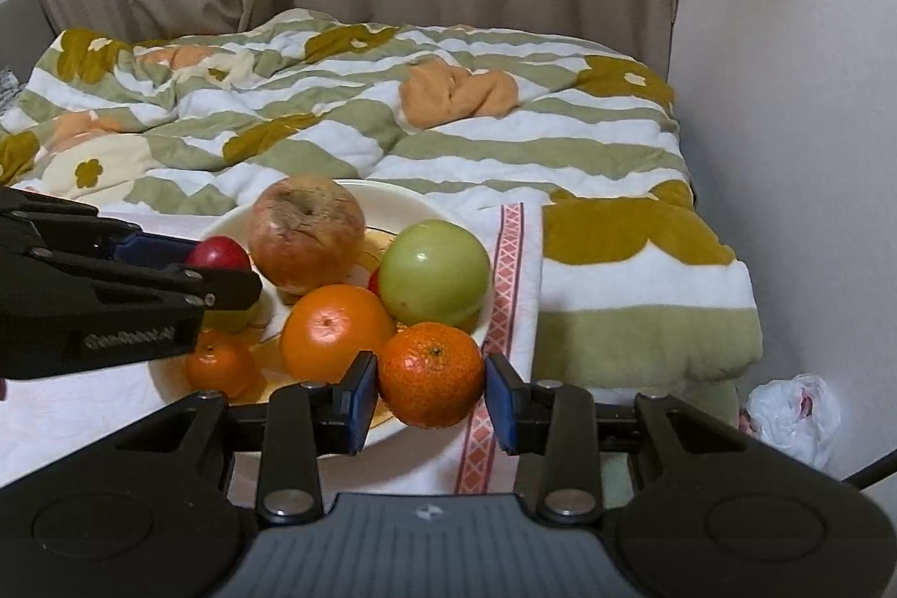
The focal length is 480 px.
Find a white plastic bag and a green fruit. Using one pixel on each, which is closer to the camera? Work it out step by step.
White plastic bag: pixel (791, 414), depth: about 44.7 cm
Green fruit: pixel (434, 275), depth: about 22.1 cm
Depths: 22.1 < 44.7
Answer: green fruit
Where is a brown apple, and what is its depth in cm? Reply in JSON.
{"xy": [305, 233], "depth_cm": 25.4}
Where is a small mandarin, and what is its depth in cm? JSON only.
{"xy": [222, 362], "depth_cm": 22.6}
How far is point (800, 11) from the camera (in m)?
0.479
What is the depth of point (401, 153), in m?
0.769
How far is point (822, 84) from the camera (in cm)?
46.1
